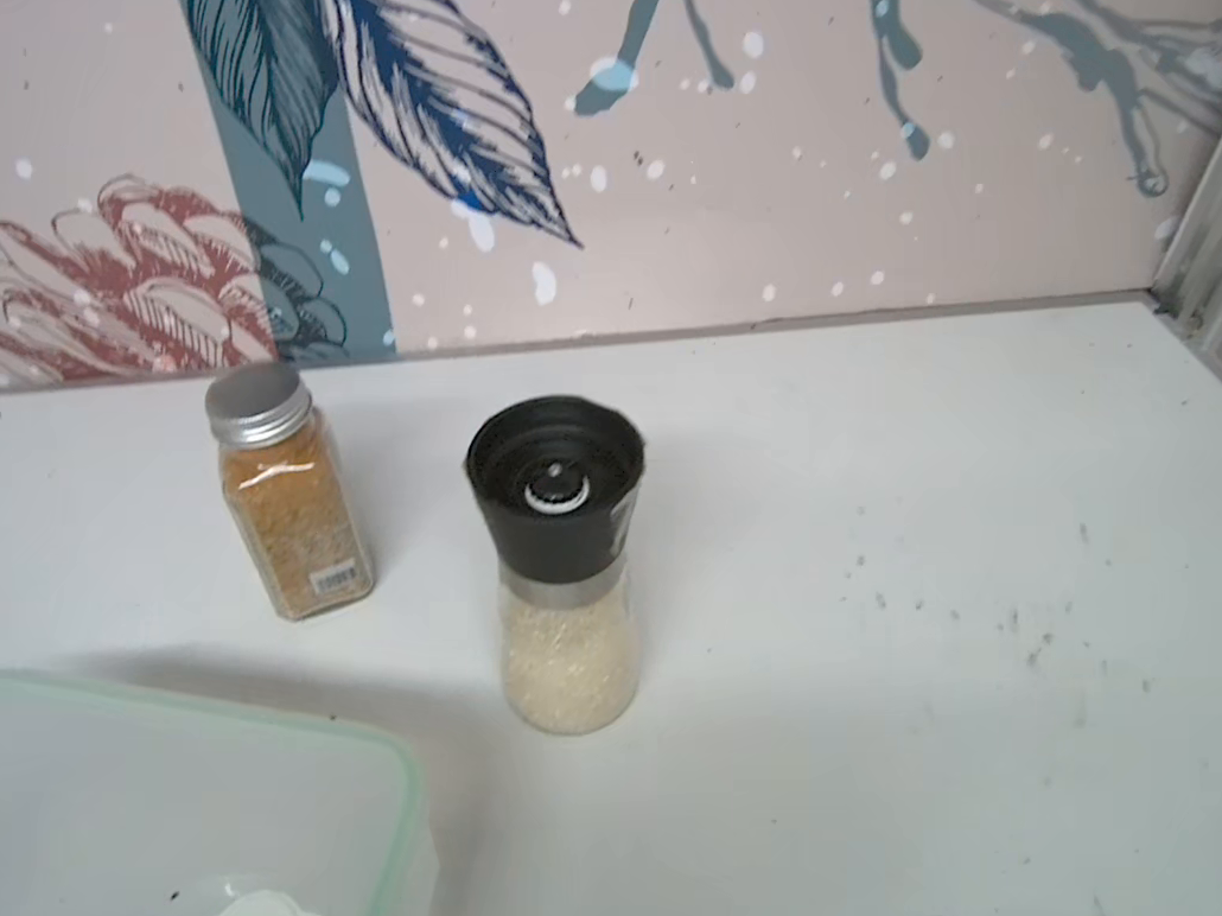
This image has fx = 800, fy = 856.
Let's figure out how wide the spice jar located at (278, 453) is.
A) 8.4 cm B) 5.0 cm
B
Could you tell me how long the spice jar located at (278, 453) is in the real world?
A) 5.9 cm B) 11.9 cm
B
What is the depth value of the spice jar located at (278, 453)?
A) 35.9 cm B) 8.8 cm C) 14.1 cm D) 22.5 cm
A
